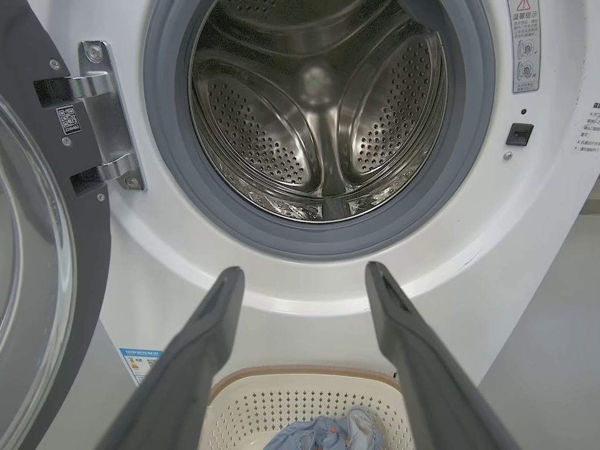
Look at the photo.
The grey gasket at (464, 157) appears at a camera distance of 0.30 meters.
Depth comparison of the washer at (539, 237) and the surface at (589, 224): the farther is the surface at (589, 224).
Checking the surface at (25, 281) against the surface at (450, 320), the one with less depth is the surface at (25, 281).
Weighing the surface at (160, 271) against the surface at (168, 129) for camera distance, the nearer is the surface at (168, 129).
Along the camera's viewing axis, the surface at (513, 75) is 0.26 meters out.
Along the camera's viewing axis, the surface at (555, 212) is 0.31 meters out.
